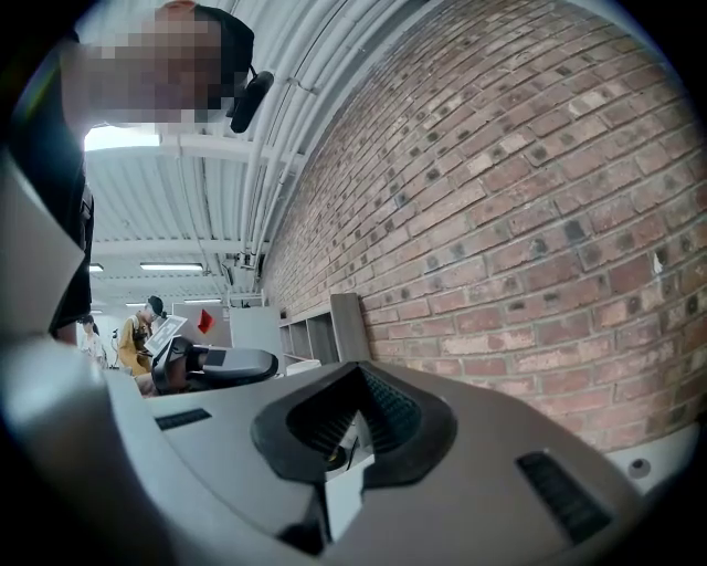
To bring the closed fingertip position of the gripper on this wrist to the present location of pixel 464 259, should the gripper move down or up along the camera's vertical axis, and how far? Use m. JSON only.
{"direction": "up", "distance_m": 0.109}

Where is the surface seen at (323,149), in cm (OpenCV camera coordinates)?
(-22.9, -89.6, 94.2)

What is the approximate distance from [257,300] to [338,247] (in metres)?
2.765

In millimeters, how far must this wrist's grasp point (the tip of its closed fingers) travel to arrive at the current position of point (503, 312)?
363

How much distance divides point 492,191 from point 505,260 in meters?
0.156

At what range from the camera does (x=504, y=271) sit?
28.4 centimetres

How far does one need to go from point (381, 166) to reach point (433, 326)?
1.882 ft

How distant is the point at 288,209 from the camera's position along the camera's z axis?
5.101 ft

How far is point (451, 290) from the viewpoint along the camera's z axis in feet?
1.255

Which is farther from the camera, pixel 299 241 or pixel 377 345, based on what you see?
pixel 299 241

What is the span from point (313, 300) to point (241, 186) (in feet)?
5.581

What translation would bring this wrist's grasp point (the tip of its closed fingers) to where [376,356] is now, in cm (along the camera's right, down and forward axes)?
(7.9, 22.5, 49.5)

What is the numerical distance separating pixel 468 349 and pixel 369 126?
35.79 inches

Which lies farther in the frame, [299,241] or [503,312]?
[299,241]

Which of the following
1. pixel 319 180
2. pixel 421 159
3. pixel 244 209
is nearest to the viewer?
pixel 421 159

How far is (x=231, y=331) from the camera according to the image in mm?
1250

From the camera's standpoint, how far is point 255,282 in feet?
10.997

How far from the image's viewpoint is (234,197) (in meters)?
1.676

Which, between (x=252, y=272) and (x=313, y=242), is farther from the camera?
(x=252, y=272)

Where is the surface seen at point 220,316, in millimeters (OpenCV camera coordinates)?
(-1214, 300, 1233)

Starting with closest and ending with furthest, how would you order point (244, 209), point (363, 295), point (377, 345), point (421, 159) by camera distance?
point (421, 159), point (377, 345), point (363, 295), point (244, 209)

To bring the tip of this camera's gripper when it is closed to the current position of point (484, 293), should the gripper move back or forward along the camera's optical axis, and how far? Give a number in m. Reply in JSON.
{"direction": "forward", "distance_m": 0.212}

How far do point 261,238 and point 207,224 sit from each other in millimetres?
986

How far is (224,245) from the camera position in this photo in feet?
7.895

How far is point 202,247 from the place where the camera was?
2.178 meters

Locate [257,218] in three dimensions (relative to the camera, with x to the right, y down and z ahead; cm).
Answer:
(-110.5, -72.1, 164.3)

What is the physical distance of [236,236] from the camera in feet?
7.927
